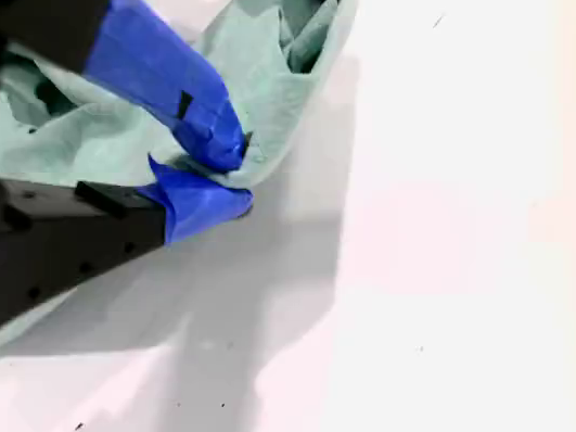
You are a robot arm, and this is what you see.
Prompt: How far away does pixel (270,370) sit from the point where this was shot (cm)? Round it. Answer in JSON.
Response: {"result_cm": 17}

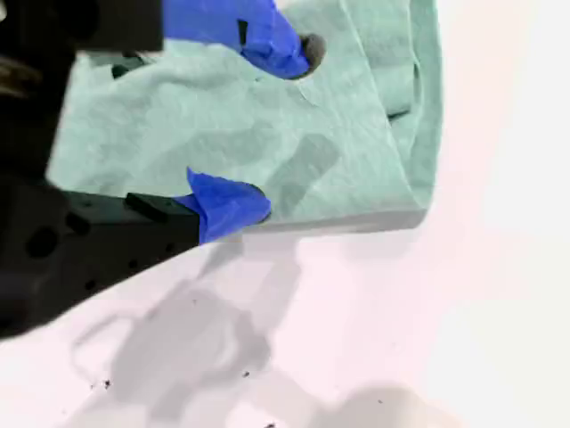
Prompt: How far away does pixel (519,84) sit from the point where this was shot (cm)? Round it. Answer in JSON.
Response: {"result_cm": 16}

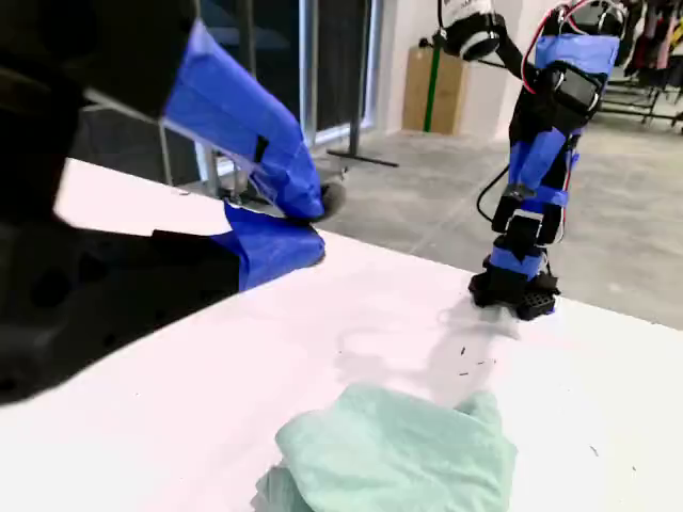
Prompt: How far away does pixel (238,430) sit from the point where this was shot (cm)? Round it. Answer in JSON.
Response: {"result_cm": 30}

